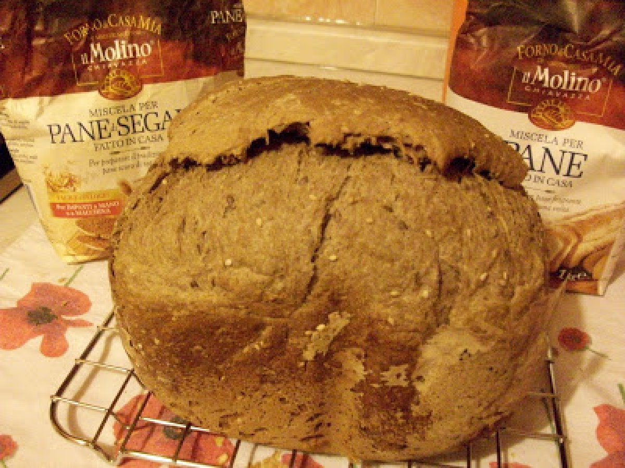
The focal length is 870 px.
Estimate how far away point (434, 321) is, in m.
0.370
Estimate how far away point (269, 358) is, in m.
0.384
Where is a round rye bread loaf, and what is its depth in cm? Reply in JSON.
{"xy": [332, 269], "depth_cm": 36.9}
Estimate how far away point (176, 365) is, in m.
0.390
